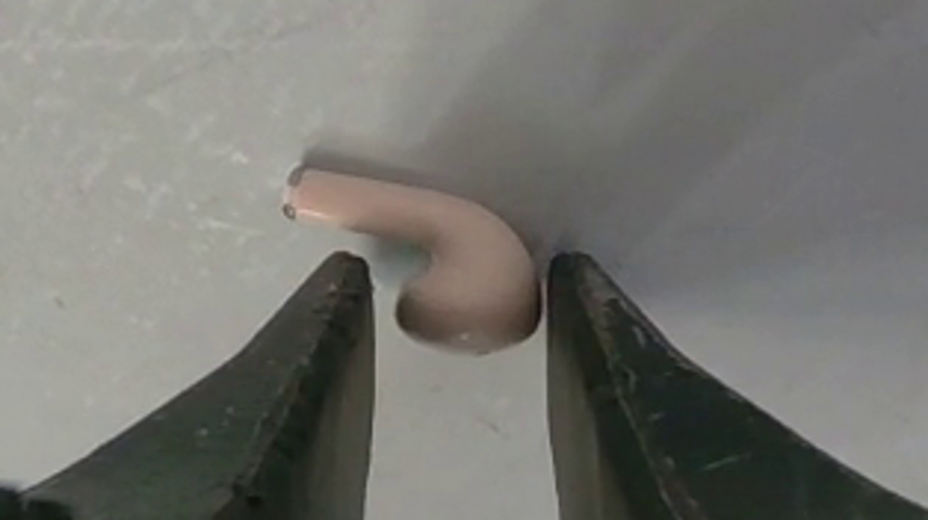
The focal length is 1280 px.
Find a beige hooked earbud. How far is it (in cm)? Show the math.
Location: (477, 282)
Opposite edges: (340, 164), (522, 341)
Apparent size = √((522 − 340)² + (341 − 164)²) = 254 px
True size ≈ 3.0 cm
Depth = focal length × true size ÷ apparent size = 1280 × 3.0 ÷ 254 = 15.1 cm
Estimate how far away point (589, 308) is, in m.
0.119
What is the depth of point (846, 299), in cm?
14.5
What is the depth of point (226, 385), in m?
0.102
